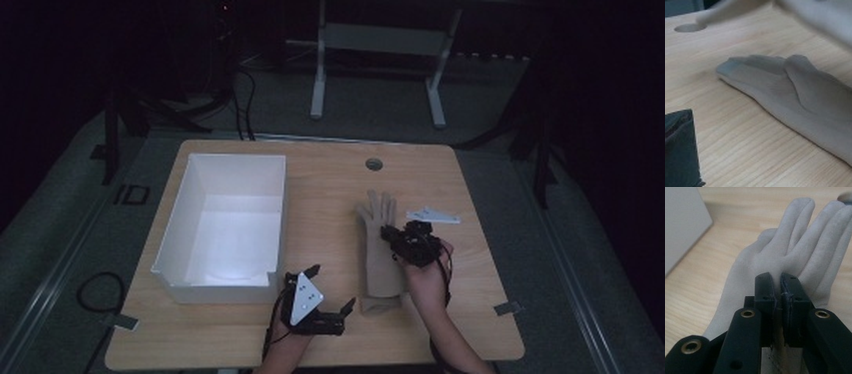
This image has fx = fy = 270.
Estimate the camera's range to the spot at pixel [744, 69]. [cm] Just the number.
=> 30
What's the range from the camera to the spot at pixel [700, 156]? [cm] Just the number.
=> 19
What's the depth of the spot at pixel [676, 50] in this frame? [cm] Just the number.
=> 38
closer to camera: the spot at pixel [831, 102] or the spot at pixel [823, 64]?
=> spot at pixel [831, 102]
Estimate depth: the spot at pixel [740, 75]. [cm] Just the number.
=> 29
